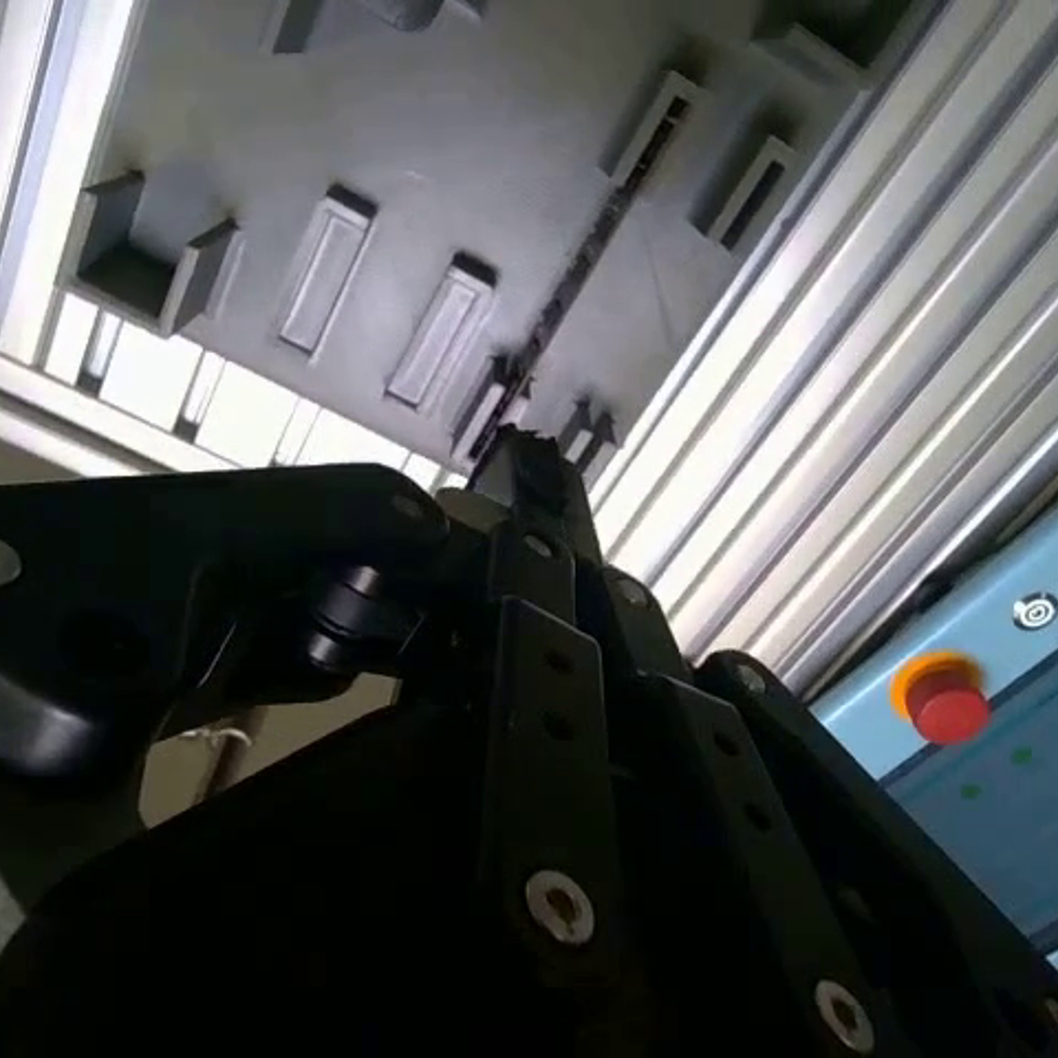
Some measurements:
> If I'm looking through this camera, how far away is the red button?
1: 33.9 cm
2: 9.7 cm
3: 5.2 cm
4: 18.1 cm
1
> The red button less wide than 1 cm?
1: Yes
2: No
2
